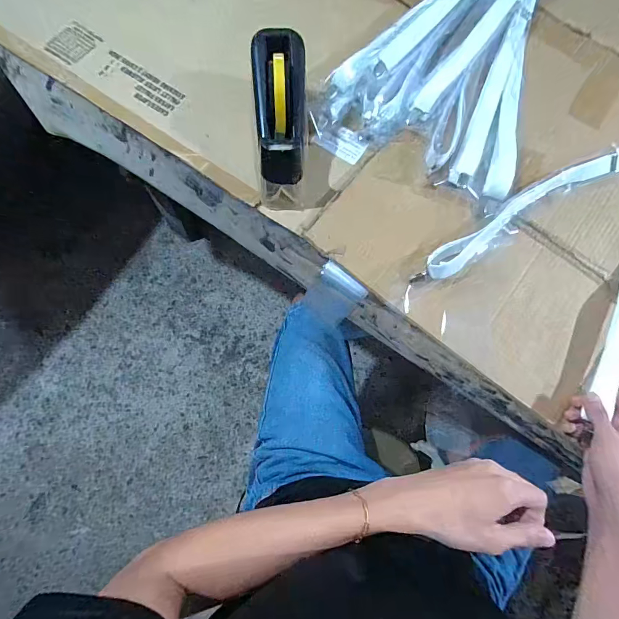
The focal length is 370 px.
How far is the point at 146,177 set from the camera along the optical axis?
1.930 feet

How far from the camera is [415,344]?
1.652 ft

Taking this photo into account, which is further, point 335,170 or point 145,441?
point 145,441

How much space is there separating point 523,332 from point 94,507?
1.217 metres

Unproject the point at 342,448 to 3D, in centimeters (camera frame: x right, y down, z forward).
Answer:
(4.6, 19.5, 52.2)

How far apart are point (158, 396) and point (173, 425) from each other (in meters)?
0.105

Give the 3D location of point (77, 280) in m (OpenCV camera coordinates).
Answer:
(-0.769, -0.097, 1.234)

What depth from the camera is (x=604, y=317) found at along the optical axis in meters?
0.490

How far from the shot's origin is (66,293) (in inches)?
48.64

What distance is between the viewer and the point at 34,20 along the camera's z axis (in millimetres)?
579

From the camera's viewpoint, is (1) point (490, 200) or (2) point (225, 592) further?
(1) point (490, 200)

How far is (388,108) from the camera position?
1.763ft

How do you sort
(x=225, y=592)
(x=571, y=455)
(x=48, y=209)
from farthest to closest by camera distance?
(x=48, y=209), (x=571, y=455), (x=225, y=592)

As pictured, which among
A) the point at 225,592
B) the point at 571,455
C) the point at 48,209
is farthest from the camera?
the point at 48,209

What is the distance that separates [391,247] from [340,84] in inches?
9.90

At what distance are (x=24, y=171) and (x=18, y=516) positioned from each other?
0.970 m

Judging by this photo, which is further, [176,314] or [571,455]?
[176,314]

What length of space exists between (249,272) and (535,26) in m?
0.985

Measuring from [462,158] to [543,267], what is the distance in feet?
0.608

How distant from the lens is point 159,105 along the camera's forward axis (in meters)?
0.558

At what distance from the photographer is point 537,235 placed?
52.3 centimetres

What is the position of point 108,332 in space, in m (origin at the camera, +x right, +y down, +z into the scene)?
(-0.665, 0.077, 1.235)

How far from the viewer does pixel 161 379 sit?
121.2cm
